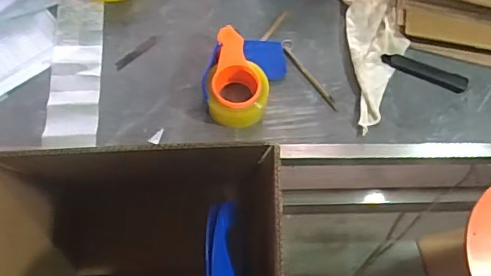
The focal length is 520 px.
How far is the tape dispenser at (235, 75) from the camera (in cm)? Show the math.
Edge pixels: (238, 33), (217, 122)
True span parallel to the image plane: about 15.3 cm
Span in the image = sqrt((238 - 217)^2 + (122 - 33)^2) = 91 px
Depth = focal length * true span / span in the image = 520 * 15.3 / 91 = 87.4 cm
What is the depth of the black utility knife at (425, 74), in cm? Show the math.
Edge pixels: (383, 54), (467, 87)
True span parallel to the image plane: about 15.8 cm
Span in the image = sqrt((467 - 383)^2 + (87 - 54)^2) = 90 px
Depth = focal length * true span / span in the image = 520 * 15.8 / 90 = 91.3 cm
